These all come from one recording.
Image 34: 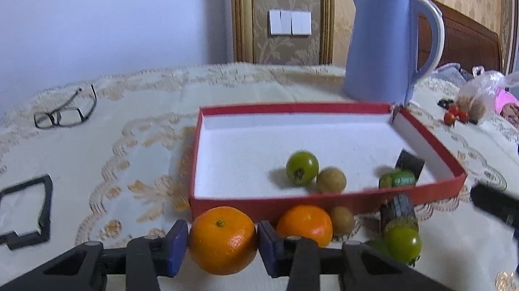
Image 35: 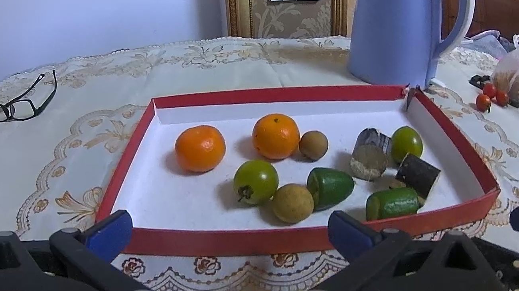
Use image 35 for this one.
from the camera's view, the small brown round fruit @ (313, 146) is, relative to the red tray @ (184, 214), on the right.
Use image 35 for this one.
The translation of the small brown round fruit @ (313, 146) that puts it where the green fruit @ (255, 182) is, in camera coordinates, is 2 in left, 1 in down and 2 in back.
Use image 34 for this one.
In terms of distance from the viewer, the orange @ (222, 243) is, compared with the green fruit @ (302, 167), closer.
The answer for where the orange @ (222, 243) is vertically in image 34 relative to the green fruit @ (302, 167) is down.
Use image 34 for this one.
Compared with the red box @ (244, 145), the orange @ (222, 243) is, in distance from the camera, closer.
